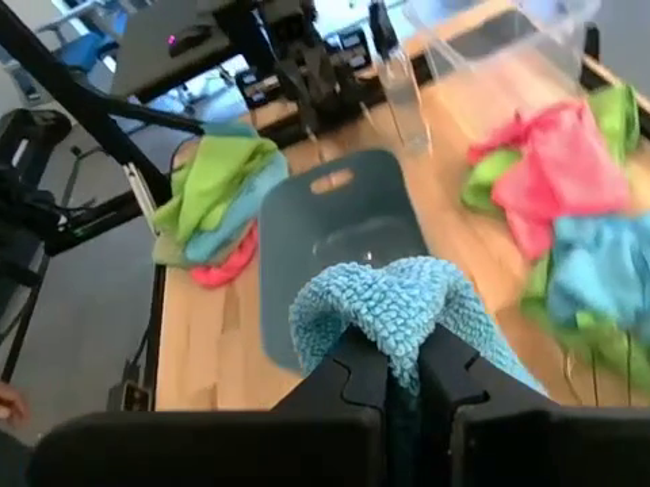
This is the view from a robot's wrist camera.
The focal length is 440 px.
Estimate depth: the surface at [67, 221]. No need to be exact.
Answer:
0.93 m
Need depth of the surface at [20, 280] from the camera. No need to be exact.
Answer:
0.83 m
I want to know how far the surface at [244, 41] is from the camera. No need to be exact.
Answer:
1.12 m
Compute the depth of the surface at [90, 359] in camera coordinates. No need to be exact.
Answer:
2.04 m
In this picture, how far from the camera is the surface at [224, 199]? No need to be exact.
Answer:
0.70 m
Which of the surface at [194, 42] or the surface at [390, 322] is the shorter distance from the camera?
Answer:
the surface at [390, 322]
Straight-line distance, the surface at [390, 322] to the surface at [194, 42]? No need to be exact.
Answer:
1.26 m
